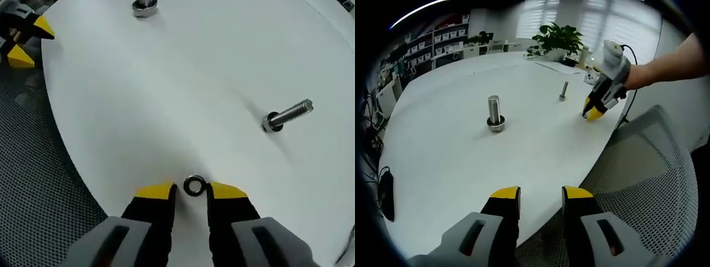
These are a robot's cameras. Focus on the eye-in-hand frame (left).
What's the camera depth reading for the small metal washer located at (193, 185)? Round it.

13 cm.

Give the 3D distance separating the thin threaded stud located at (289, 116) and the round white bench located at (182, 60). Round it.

12 cm.

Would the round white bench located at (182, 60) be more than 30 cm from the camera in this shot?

Nope.

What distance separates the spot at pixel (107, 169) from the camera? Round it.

13 cm.

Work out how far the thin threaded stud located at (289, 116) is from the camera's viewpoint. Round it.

9 cm.

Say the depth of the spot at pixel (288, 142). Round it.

13 cm.

